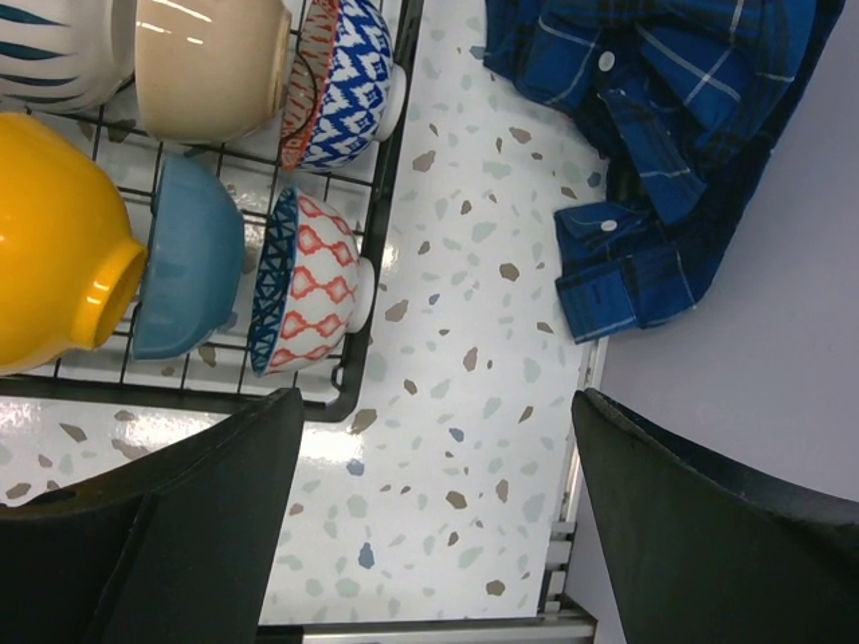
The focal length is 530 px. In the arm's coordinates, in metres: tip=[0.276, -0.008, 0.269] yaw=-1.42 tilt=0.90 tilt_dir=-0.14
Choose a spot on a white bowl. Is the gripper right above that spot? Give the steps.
White bowl: pixel (67, 52)
Where the gripper would land: (339, 352)
Error right in the picture ≈ -0.131 m
Error up in the picture ≈ 0.147 m
Picture right, in the arm's axes = (cos(yaw), sin(yaw)) = (cos(-1.42), sin(-1.42)) = (0.150, -0.989)
Picture up, in the arm's axes = (-sin(yaw), cos(yaw)) = (0.989, 0.150)
Move = error right × picture right + error up × picture up = -0.131 × (0.150, -0.989) + 0.147 × (0.989, 0.150) = (0.126, 0.152) m
Target = tip + move = (0.276, -0.008) + (0.126, 0.152) = (0.402, 0.144) m
Length of the move = √(0.126² + 0.152²) = 0.197 m
Lined up (within 0.02 m)? 0.197 ≥ 0.02, so no
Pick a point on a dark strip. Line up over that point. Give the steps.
Dark strip: pixel (31, 83)
Where the gripper would land: (339, 352)
Error right in the picture ≈ -0.149 m
Error up in the picture ≈ 0.135 m
Picture right, in the arm's axes = (cos(yaw), sin(yaw)) = (cos(-1.42), sin(-1.42)) = (0.150, -0.989)
Picture up, in the arm's axes = (-sin(yaw), cos(yaw)) = (0.989, 0.150)
Move = error right × picture right + error up × picture up = -0.149 × (0.150, -0.989) + 0.135 × (0.989, 0.150) = (0.111, 0.168) m
Target = tip + move = (0.276, -0.008) + (0.111, 0.168) = (0.387, 0.160) m
Length of the move = √(0.111² + 0.168²) = 0.201 m
Lined up already (within 0.02 m)? 0.201 ≥ 0.02, so no
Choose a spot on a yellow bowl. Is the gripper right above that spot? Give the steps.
Yellow bowl: pixel (73, 262)
Where the gripper would land: (339, 352)
Error right in the picture ≈ -0.114 m
Error up in the picture ≈ 0.043 m
Picture right, in the arm's axes = (cos(yaw), sin(yaw)) = (cos(-1.42), sin(-1.42)) = (0.150, -0.989)
Picture up, in the arm's axes = (-sin(yaw), cos(yaw)) = (0.989, 0.150)
Move = error right × picture right + error up × picture up = -0.114 × (0.150, -0.989) + 0.043 × (0.989, 0.150) = (0.025, 0.119) m
Target = tip + move = (0.276, -0.008) + (0.025, 0.119) = (0.301, 0.111) m
Length of the move = √(0.025² + 0.119²) = 0.122 m
Lined up (within 0.02 m)? 0.122 ≥ 0.02, so no
